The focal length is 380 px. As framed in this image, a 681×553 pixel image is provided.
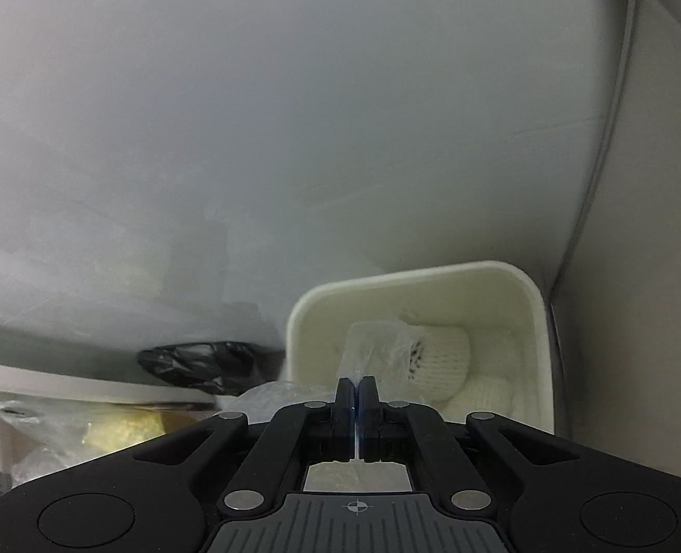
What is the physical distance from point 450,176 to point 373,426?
202 millimetres

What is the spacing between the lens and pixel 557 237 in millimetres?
342

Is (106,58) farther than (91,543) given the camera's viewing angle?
Yes

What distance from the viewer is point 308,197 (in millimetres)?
269

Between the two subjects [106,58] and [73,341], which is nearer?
[106,58]

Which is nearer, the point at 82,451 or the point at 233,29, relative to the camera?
the point at 233,29

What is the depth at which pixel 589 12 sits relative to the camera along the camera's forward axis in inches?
4.63

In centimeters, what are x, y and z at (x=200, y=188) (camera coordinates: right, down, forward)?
(-9.4, -6.0, 24.6)

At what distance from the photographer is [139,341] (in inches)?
24.63

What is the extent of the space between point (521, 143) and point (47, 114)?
0.281m

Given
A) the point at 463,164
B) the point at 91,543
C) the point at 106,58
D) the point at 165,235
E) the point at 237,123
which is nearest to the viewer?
the point at 91,543

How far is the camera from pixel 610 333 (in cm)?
27.5

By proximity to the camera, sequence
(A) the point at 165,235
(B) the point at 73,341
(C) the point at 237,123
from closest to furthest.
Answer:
1. (C) the point at 237,123
2. (A) the point at 165,235
3. (B) the point at 73,341

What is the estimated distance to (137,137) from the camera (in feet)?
0.623

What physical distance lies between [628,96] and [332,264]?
296mm

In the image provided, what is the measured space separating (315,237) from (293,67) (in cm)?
17.7

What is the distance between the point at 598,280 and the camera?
0.293 meters

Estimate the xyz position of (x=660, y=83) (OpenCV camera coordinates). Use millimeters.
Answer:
(151, -96, 120)

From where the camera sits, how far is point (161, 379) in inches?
30.58

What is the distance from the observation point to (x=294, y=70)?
163 mm

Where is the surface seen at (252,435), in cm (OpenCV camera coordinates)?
(-2.2, 3.8, 8.6)

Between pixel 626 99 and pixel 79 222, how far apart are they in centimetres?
39.1

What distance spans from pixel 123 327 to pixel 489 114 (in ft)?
1.894
